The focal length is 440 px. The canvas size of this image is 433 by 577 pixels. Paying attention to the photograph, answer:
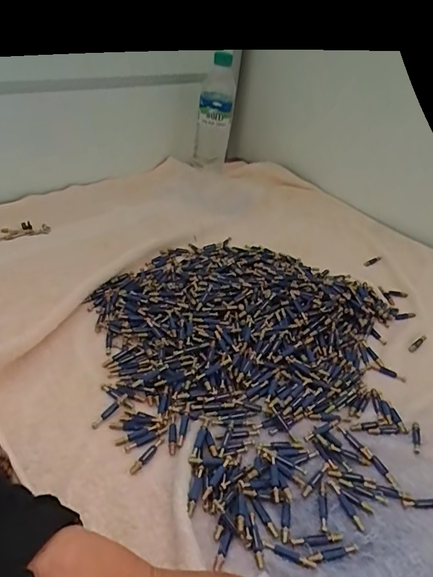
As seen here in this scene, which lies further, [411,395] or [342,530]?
[411,395]

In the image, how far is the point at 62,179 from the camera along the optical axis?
0.731 m

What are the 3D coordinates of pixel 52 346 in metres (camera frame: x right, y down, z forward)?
(-0.169, 0.060, 0.456)

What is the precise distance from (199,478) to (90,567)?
0.467ft

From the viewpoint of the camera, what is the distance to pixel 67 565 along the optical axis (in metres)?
0.223

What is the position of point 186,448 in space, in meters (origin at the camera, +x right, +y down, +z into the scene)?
(-0.026, 0.137, 0.380)

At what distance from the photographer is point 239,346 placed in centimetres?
47.8

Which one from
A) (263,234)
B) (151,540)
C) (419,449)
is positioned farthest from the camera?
(263,234)

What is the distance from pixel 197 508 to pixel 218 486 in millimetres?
23

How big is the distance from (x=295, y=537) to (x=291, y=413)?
0.114 m

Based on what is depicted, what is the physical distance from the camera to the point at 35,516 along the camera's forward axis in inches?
9.53

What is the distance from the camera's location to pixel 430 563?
0.328 metres

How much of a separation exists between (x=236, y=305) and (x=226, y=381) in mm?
109

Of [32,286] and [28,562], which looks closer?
[28,562]

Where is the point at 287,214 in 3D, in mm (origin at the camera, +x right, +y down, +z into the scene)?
(121, -127, 757)

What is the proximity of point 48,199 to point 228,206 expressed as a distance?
29.1 centimetres

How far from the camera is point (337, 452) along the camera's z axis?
0.389 meters

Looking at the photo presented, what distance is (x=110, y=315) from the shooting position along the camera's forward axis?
1.667 feet

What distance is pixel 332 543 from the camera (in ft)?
1.084

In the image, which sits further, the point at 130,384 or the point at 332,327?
the point at 332,327

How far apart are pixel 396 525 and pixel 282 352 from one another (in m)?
0.186

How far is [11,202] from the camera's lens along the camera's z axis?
0.712 m

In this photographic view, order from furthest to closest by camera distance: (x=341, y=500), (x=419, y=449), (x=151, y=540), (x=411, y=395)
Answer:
(x=411, y=395)
(x=419, y=449)
(x=341, y=500)
(x=151, y=540)
